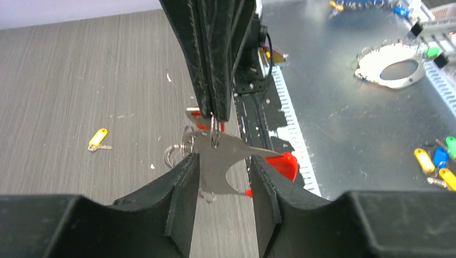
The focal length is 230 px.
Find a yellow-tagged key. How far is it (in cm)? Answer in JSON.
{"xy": [428, 166], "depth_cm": 44.0}
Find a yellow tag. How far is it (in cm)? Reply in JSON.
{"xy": [94, 143], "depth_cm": 50.5}
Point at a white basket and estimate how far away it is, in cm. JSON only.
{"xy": [443, 11], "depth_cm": 134.3}
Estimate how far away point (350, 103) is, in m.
0.524
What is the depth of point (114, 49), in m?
0.644
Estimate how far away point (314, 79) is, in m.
0.559
